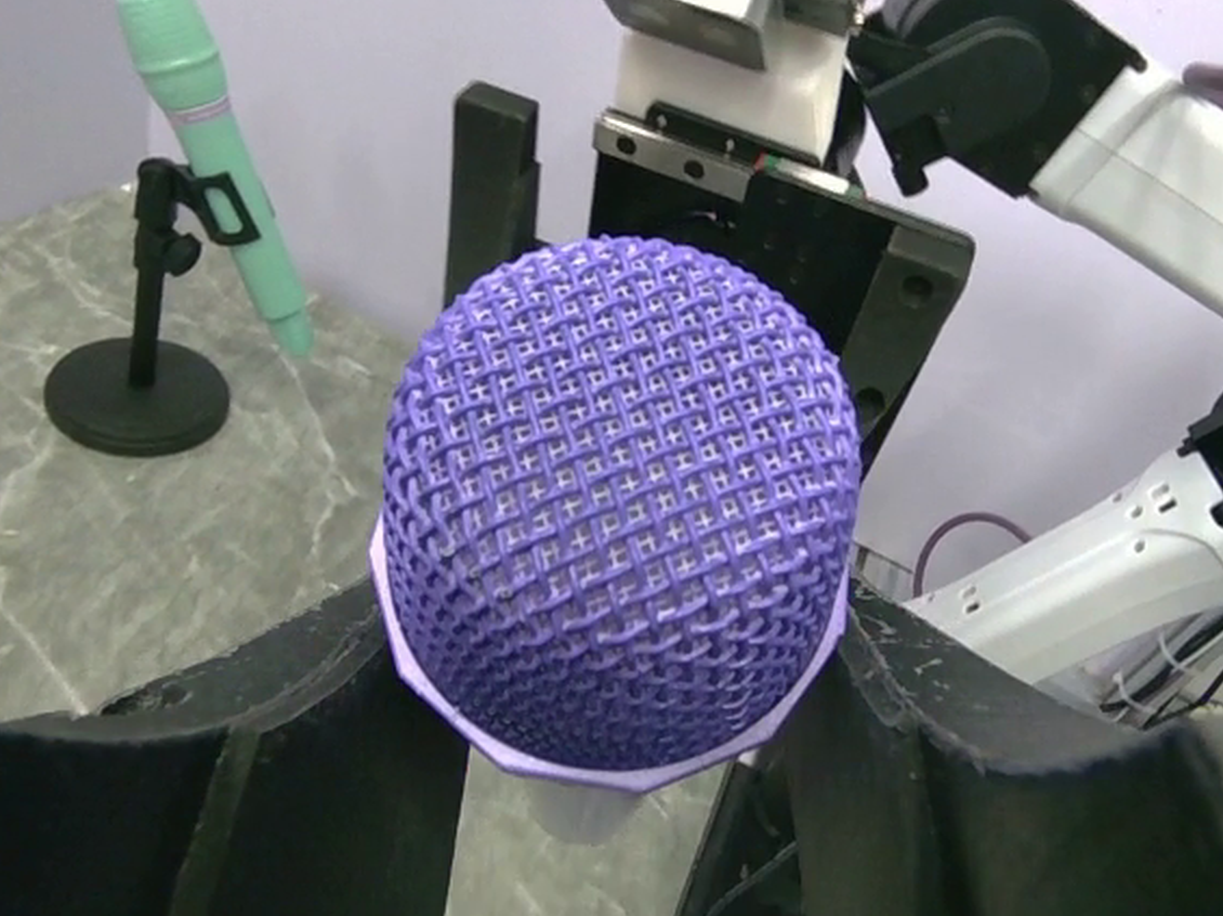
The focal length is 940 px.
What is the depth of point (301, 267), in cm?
87.8
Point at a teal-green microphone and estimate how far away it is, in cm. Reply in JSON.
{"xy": [163, 24], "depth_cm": 50.0}
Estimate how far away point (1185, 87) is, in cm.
30.3
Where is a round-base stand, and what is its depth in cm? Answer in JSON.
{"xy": [126, 421], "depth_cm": 62.6}
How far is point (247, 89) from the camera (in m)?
0.81
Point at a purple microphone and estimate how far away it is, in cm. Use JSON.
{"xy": [622, 447], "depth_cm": 8.2}
